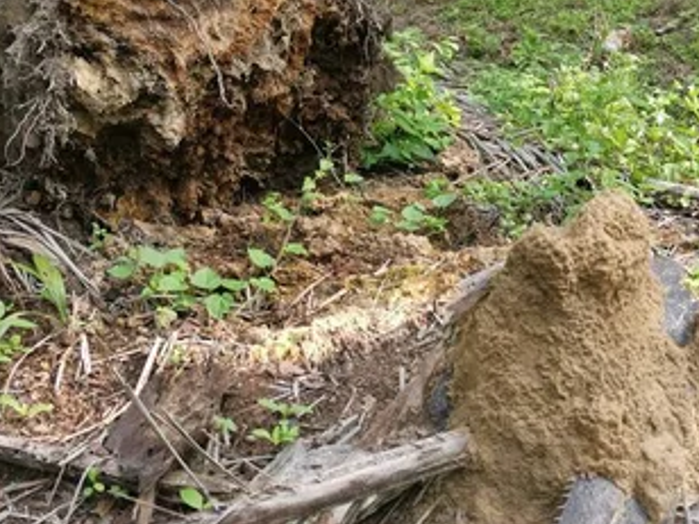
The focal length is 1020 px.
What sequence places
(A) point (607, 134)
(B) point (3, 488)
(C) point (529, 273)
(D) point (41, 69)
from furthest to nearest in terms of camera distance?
(A) point (607, 134)
(D) point (41, 69)
(B) point (3, 488)
(C) point (529, 273)

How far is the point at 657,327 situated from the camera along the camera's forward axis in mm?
2236

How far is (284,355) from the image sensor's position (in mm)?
2823

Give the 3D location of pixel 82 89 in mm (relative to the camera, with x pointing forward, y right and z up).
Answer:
(3094, -813, 527)

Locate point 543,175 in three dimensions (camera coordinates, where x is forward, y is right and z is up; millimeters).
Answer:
(3838, 738, 329)

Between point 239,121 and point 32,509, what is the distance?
159cm

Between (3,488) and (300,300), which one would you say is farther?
(300,300)

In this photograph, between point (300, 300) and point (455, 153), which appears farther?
point (455, 153)

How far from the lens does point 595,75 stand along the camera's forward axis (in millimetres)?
4265

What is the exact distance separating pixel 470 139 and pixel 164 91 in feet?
4.65

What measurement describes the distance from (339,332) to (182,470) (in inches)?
25.3

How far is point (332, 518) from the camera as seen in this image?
2.09m

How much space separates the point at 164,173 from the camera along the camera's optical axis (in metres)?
3.48

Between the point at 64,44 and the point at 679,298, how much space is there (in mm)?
1928

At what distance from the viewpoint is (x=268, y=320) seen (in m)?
3.03

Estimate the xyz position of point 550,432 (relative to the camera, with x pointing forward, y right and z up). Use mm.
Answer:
(2050, 404, -341)

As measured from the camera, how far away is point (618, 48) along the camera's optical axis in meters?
5.27

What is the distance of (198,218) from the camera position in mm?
3573

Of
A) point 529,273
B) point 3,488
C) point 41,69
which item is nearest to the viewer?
point 529,273

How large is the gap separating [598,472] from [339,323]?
3.53 ft

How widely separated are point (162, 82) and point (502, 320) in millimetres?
1571

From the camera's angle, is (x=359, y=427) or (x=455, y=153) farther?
(x=455, y=153)

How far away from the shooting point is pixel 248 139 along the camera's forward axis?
146 inches
